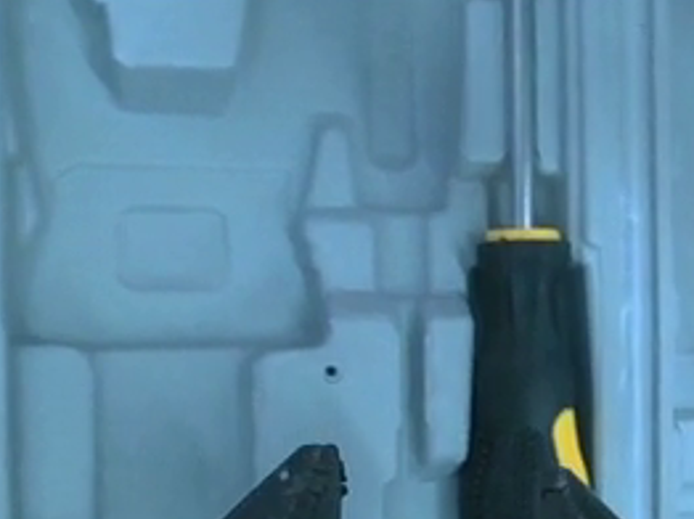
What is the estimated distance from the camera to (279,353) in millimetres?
194

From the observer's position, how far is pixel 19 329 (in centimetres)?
19.0

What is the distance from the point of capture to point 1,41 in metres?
0.184

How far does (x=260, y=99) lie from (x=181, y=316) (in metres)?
0.045

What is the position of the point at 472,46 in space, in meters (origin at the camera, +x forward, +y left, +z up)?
(0.204, -0.025, 0.041)

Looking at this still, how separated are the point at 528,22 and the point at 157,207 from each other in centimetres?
8.1

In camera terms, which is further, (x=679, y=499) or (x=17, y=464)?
(x=679, y=499)

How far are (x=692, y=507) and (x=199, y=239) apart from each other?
119 millimetres

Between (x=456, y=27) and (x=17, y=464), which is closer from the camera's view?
(x=17, y=464)

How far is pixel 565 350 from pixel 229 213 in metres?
0.070

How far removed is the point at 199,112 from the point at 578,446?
97 mm

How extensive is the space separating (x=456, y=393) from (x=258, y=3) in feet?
0.277

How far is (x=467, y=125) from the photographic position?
0.201 m

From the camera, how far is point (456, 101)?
8.12 inches

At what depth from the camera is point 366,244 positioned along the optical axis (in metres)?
0.202

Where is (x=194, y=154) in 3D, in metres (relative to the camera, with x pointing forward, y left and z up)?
(0.203, 0.029, 0.020)

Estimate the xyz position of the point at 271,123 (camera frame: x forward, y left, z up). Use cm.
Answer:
(20.6, 1.4, 2.6)

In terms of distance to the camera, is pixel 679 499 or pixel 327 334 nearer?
pixel 327 334

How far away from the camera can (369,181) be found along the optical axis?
0.676ft

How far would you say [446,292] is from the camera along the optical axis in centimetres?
20.4

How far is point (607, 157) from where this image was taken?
202mm
